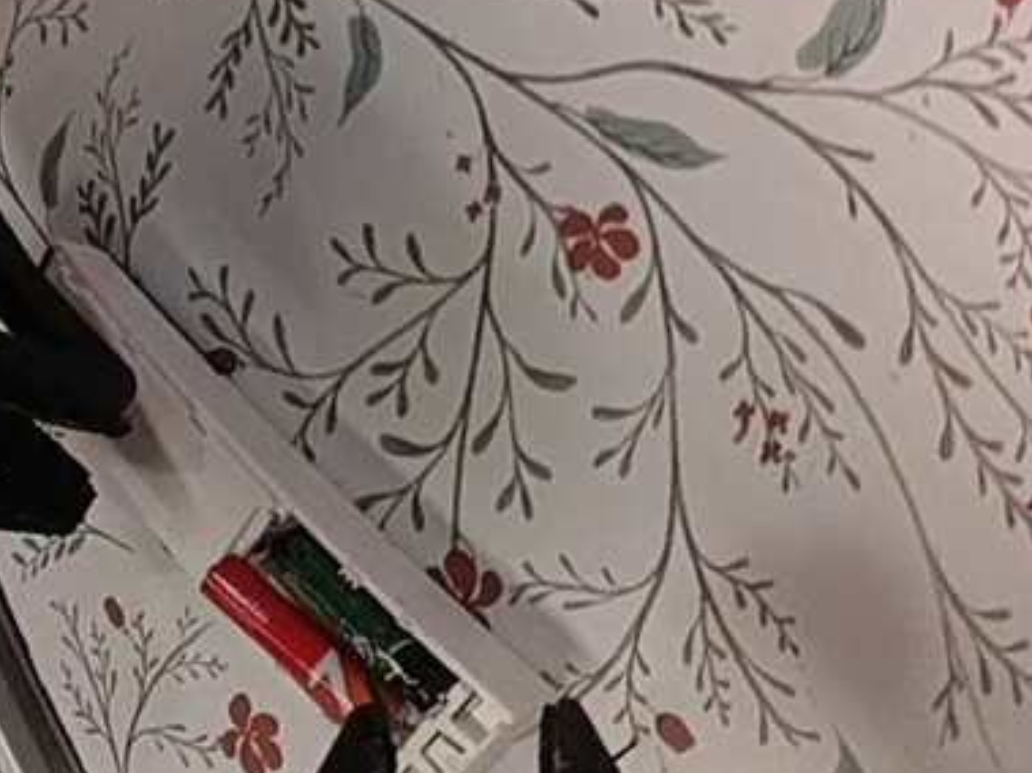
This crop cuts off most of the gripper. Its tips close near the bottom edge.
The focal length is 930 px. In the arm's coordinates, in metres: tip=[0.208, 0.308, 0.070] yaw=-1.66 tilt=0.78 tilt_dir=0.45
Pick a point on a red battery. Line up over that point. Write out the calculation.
Red battery: pixel (249, 600)
Where the gripper would land: (463, 735)
Offset right in the picture ≈ -0.065 m
Offset up in the picture ≈ 0.005 m
Picture right, in the arm's axes = (cos(yaw), sin(yaw)) = (cos(-1.66), sin(-1.66)) = (-0.089, -0.996)
Picture up, in the arm's axes = (-sin(yaw), cos(yaw)) = (0.996, -0.089)
Move = offset right * picture right + offset up * picture up = -0.065 * (-0.089, -0.996) + 0.005 * (0.996, -0.089) = (0.011, 0.064) m
New position = tip + move = (0.208, 0.308) + (0.011, 0.064) = (0.219, 0.372) m
Distance to move = sqrt(0.011^2 + 0.064^2) = 0.065 m
Lined up before moving (within 0.02 m)? 0.065 >= 0.02, so no
